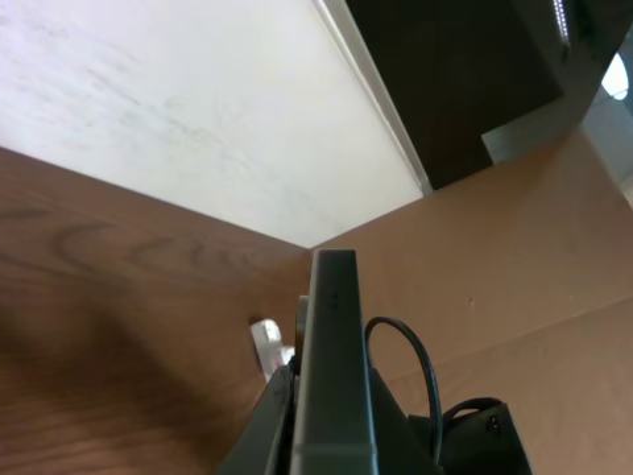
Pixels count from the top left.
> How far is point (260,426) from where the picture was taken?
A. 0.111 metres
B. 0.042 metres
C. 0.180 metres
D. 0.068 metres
D
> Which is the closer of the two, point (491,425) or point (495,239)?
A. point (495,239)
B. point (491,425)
B
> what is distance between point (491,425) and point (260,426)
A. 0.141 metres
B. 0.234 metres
B
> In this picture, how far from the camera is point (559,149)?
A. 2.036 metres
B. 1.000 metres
B
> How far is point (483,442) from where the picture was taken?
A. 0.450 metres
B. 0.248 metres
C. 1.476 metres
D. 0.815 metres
B
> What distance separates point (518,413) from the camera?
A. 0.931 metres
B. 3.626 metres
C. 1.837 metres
A
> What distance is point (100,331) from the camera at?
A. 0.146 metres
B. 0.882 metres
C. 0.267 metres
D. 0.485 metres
D
